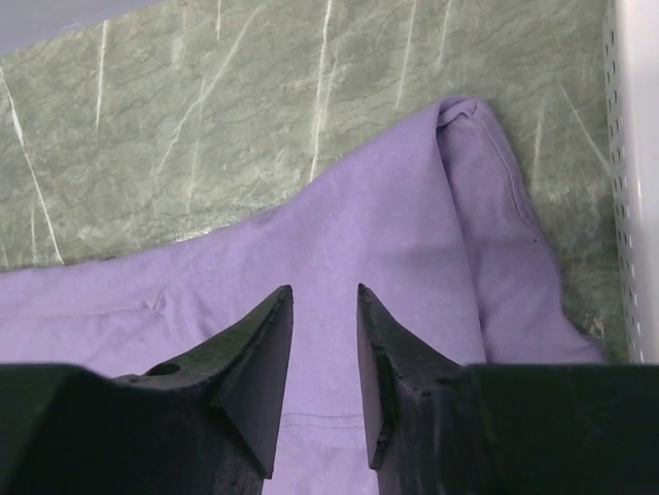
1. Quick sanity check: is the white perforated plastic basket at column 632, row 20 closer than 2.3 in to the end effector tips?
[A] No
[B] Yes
[A] No
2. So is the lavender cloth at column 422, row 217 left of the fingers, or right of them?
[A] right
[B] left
[A] right
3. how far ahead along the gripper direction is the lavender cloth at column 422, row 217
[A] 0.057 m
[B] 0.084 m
[A] 0.057 m
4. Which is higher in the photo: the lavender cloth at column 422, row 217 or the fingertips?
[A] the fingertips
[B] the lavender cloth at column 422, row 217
[B] the lavender cloth at column 422, row 217
